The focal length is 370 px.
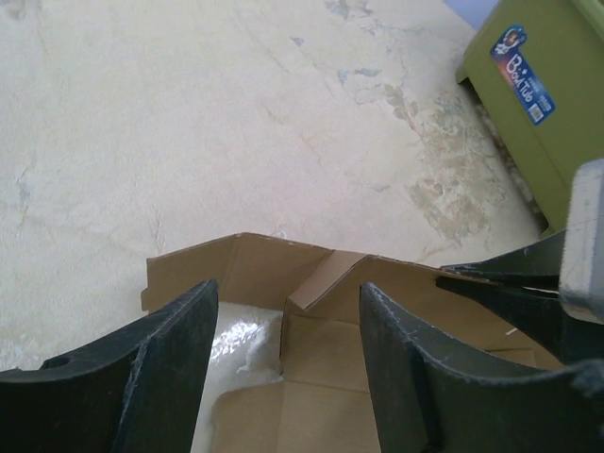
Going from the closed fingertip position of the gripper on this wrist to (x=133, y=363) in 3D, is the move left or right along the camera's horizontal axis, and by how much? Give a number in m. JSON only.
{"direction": "left", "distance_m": 0.028}

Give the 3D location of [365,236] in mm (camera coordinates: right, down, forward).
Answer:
(53, 6, 338)

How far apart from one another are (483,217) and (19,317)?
0.415m

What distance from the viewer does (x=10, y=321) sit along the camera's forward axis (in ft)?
0.740

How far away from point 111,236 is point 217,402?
0.141m

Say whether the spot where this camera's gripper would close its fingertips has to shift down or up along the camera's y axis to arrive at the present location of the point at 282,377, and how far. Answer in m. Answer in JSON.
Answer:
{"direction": "down", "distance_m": 0.080}

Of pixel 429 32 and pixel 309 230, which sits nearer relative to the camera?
pixel 309 230

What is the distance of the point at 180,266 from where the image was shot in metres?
0.199

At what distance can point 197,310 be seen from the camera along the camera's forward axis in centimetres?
11.9

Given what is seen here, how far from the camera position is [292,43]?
17.31 inches

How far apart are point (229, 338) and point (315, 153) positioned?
197mm

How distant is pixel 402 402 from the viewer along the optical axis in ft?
0.278

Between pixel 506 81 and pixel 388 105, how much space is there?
0.137 m

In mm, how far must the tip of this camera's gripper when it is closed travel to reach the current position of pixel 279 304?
129

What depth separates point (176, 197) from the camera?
11.77 inches

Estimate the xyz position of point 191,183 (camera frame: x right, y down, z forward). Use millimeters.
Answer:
(-99, -39, 309)

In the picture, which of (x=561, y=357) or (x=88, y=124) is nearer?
(x=561, y=357)

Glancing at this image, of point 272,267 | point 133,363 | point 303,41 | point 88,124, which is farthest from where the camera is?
point 303,41

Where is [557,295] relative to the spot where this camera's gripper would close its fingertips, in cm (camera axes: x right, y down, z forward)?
(11.0, 0.3, 0.1)

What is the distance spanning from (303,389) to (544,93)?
37.6 cm

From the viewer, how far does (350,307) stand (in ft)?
0.908

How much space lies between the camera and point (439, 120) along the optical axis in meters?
0.456

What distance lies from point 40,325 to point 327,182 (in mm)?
250

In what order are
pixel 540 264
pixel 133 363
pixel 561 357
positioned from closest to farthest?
pixel 133 363
pixel 561 357
pixel 540 264

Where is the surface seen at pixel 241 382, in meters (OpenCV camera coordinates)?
(-0.046, 0.104, 0.249)

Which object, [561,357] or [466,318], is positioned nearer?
[561,357]

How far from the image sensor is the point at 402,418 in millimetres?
85
